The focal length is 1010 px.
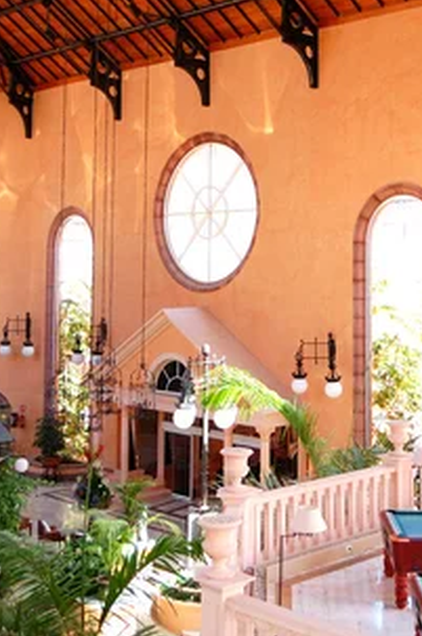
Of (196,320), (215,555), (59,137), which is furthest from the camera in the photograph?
(59,137)

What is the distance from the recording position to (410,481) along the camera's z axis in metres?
11.4

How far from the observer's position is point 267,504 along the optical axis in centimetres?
1011

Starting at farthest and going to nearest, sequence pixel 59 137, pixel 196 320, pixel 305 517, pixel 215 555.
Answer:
1. pixel 59 137
2. pixel 196 320
3. pixel 305 517
4. pixel 215 555

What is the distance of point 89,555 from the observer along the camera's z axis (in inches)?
434

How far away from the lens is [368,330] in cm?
1865

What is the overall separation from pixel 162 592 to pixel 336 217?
7830mm

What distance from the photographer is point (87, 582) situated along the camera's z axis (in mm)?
9036

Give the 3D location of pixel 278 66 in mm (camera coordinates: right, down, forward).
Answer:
(1369, -5160, 20175)

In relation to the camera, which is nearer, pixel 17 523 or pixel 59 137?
pixel 17 523

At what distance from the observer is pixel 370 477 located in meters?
11.2

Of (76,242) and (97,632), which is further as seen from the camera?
(76,242)

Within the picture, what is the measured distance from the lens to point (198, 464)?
22054 millimetres

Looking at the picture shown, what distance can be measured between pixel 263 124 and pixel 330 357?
5210mm

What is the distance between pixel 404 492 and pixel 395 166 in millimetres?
8079

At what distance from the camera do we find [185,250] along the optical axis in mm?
22912

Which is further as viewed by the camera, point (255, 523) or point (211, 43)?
point (211, 43)

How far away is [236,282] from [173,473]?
4.64 meters

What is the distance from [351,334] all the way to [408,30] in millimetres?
5668

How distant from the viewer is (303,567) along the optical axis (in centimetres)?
1045

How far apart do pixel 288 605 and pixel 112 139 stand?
53.9ft

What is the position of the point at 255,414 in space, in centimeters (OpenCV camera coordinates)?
(82, 175, 1881)

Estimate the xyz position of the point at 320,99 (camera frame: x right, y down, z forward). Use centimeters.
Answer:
(214, -428, 1936)
